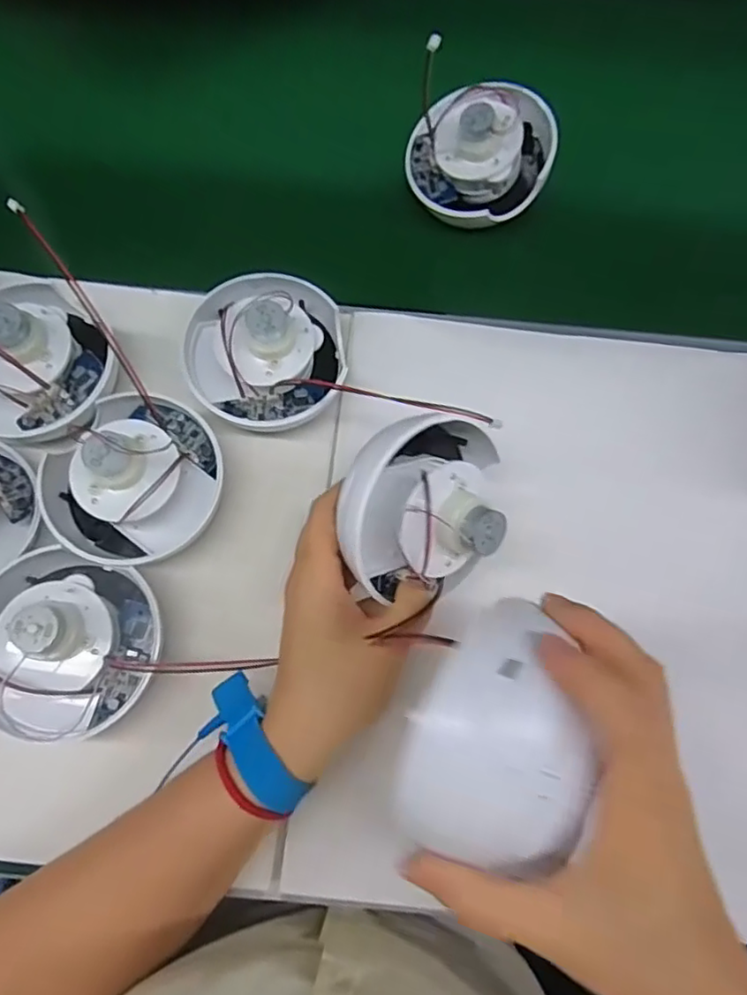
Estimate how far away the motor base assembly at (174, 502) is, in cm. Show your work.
Opposite edges: (36, 480), (223, 480)
Real size ≈ 11.2 cm
Size in the image = 223 - 36 = 187 px
Focal length ≈ 610 px
Distance = focal length · real size / size in the image = 610 · 11.2 / 187 = 36.5 cm
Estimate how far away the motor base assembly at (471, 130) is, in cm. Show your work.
Opposite edges: (438, 32), (439, 220)
Real size ≈ 13.8 cm
Size in the image = √((439 - 438)² + (220 - 32)²) = 188 px
Distance = focal length · real size / size in the image = 610 · 13.8 / 188 = 44.8 cm
